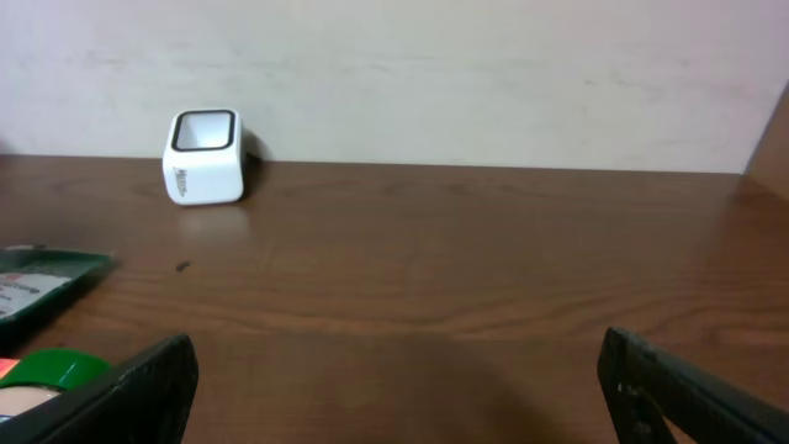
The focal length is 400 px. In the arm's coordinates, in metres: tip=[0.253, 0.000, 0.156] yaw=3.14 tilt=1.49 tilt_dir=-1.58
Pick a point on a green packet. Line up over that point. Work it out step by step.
Green packet: at (42, 270)
Going straight down, the gripper lands: below the picture
Gap right in the picture ≈ -0.308 m
Gap up in the picture ≈ 0.217 m
Picture right, in the arm's axes = (cos(yaw), sin(yaw)) = (cos(3.14), sin(3.14)) = (-1.000, 0.002)
Picture up, in the arm's axes = (-sin(yaw), cos(yaw)) = (-0.002, -1.000)
Move = gap right × picture right + gap up × picture up = -0.308 × (-1.000, 0.002) + 0.217 × (-0.002, -1.000) = (0.308, -0.218) m
Target = tip + move = (0.253, 0.000) + (0.308, -0.218) = (0.561, -0.218) m
Distance to move = √(0.308² + (-0.218)²) = 0.377 m
Already lined up (within 0.02 m)? 0.377 ≥ 0.02, so no
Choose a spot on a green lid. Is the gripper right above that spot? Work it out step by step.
Green lid: at (58, 369)
Going straight down, the gripper lands: below the picture
Gap right in the picture ≈ -0.176 m
Gap up in the picture ≈ 0.078 m
Picture right, in the arm's axes = (cos(yaw), sin(yaw)) = (cos(3.14), sin(3.14)) = (-1.000, 0.002)
Picture up, in the arm's axes = (-sin(yaw), cos(yaw)) = (-0.002, -1.000)
Move = gap right × picture right + gap up × picture up = -0.176 × (-1.000, 0.002) + 0.078 × (-0.002, -1.000) = (0.176, -0.078) m
Target = tip + move = (0.253, 0.000) + (0.176, -0.078) = (0.429, -0.078) m
Distance to move = √(0.176² + (-0.078)²) = 0.193 m
Lined up (within 0.02 m)? 0.193 ≥ 0.02, so no
